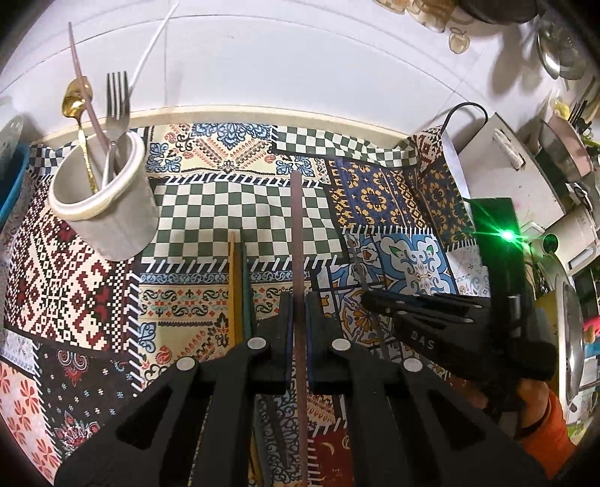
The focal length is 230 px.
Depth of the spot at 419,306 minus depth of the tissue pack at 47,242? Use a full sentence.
No tissue pack in view, so I can't say.
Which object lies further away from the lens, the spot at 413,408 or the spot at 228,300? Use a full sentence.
Of the spot at 413,408 and the spot at 228,300, the one farther from the camera is the spot at 228,300.
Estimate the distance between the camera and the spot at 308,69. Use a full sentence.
The estimated depth of the spot at 308,69 from the camera is 23.6cm.
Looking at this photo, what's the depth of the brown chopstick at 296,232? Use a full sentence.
In camera coordinates, the brown chopstick at 296,232 has a depth of 14.2cm.
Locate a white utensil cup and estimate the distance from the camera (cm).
103,202, 10.6cm
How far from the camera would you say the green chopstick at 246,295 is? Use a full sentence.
The green chopstick at 246,295 is at a depth of 19.6cm.
